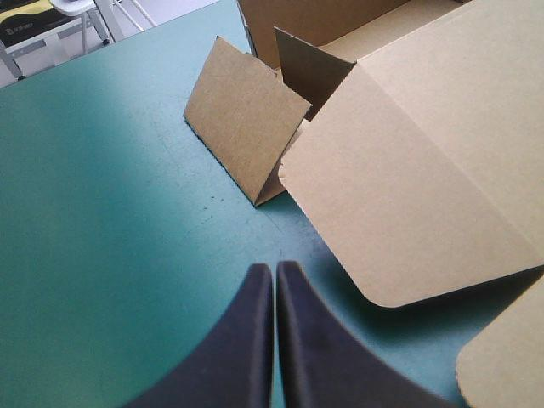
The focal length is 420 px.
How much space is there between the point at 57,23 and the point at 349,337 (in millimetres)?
3070

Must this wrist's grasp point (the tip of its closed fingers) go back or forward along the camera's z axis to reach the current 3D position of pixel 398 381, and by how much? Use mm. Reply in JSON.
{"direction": "back", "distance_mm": 56}

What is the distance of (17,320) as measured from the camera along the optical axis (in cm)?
34.0

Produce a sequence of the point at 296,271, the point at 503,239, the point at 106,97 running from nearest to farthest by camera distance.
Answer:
1. the point at 296,271
2. the point at 503,239
3. the point at 106,97

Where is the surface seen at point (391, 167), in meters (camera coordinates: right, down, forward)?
(0.079, -0.010, 0.272)

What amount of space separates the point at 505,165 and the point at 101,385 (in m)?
0.29

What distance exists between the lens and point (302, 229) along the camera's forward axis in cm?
34.4

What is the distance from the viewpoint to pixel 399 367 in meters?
0.26

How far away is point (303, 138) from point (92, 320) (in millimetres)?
213

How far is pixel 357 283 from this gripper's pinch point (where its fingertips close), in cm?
15.3

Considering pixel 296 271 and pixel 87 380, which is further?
pixel 87 380

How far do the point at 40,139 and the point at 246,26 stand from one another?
29.3cm

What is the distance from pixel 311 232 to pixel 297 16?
0.974 ft

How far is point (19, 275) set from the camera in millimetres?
373

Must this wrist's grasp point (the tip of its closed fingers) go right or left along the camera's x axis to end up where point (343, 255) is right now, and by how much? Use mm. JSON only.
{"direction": "right", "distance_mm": 46}

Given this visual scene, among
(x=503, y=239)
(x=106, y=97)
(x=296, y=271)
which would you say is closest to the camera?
(x=296, y=271)

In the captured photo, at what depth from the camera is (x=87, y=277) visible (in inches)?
14.02

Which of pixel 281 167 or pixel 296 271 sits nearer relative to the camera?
pixel 296 271

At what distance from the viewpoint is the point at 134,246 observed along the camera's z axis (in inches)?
14.53

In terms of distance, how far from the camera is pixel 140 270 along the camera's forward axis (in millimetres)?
348

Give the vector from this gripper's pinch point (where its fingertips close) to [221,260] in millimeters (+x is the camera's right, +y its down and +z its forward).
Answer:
(-40, 31, 219)

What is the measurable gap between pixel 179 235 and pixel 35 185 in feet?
0.68

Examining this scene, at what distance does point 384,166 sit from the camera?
275 mm

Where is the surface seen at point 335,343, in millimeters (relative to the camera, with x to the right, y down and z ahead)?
(12, 29, 76)

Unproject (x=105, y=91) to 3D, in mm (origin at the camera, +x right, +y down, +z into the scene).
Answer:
(-224, -127, 584)

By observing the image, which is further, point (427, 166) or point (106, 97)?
point (106, 97)

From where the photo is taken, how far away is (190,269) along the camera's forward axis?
339 mm
